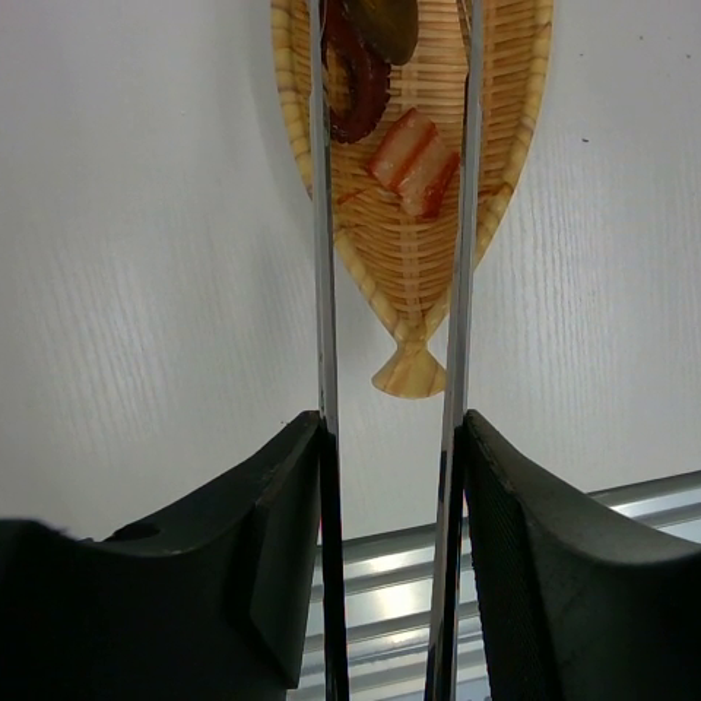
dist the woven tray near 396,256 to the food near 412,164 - 3.9 centimetres
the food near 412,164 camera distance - 23.7 centimetres
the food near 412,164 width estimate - 3.4 centimetres
